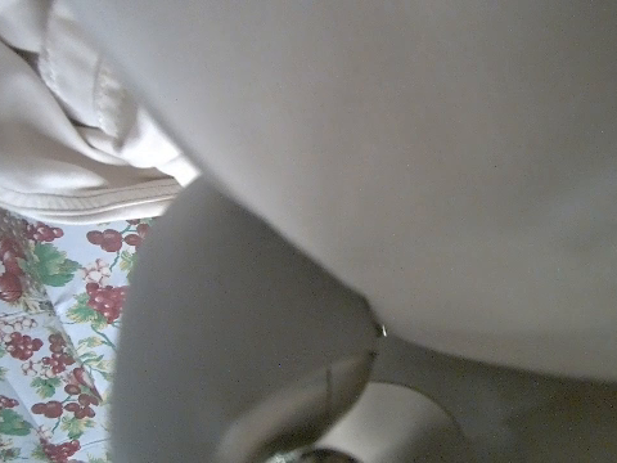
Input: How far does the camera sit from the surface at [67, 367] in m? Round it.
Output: Approx. 0.59 m
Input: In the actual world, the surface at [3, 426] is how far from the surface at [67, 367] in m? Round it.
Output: Approx. 0.20 m
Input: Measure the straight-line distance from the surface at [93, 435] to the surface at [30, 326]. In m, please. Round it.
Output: Approx. 0.26 m
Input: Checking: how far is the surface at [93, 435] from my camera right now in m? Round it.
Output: Approx. 0.65 m
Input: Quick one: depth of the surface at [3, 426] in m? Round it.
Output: Approx. 0.64 m
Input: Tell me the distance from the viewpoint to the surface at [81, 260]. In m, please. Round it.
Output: Approx. 0.55 m
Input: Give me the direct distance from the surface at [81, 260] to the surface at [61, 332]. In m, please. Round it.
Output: Approx. 0.14 m
